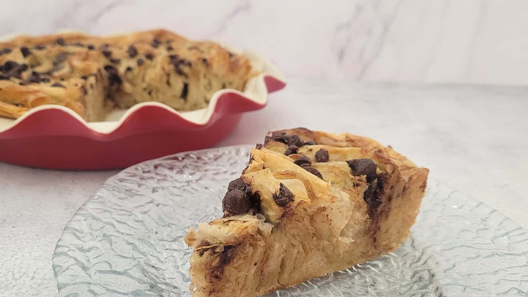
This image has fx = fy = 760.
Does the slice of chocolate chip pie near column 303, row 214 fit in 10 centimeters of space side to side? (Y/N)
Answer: Y
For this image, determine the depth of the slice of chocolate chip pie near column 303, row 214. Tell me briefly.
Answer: Depth: 33.4 centimeters.
